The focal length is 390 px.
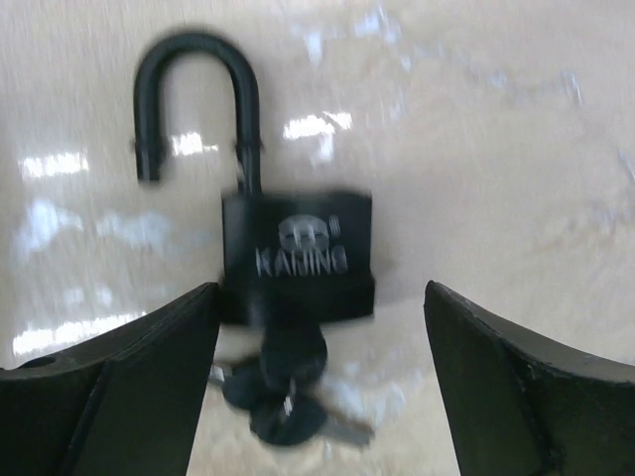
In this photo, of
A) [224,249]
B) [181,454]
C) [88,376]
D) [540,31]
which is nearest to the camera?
[88,376]

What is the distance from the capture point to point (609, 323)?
0.682 ft

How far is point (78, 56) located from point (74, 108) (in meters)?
0.017

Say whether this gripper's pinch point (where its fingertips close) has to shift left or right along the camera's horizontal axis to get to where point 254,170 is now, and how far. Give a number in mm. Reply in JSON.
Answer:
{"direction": "left", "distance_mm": 23}

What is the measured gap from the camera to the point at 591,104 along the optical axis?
17.1cm

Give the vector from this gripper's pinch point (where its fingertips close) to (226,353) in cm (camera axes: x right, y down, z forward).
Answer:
(-4.0, 2.8, 1.6)

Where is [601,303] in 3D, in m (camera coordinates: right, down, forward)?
(0.145, 0.032, 0.203)

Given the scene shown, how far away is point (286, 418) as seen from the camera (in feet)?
0.529

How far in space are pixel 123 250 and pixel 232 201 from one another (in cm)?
5.1

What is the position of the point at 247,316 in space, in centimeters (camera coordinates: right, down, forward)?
(-2.7, 2.5, 13.5)

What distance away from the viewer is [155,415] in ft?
0.298

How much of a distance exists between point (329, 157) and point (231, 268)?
0.189ft

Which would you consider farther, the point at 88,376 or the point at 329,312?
the point at 329,312

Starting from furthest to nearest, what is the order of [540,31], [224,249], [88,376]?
[540,31] → [224,249] → [88,376]

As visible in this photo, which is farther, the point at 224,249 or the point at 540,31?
the point at 540,31

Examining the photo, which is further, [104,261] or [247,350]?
[247,350]

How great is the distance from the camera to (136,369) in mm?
82

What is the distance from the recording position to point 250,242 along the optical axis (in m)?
0.130

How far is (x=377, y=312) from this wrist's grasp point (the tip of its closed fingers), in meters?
0.039

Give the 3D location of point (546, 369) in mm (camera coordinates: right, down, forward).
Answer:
(39, 22, 68)

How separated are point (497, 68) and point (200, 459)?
21.3 centimetres

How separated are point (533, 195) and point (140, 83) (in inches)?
6.55

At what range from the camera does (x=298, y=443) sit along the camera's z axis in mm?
168

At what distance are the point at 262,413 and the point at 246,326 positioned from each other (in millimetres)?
52

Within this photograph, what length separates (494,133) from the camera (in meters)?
0.165

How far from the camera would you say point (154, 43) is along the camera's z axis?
13.0 cm

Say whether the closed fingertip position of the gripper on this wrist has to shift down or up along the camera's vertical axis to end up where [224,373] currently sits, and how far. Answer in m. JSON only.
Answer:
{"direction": "down", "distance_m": 0.037}
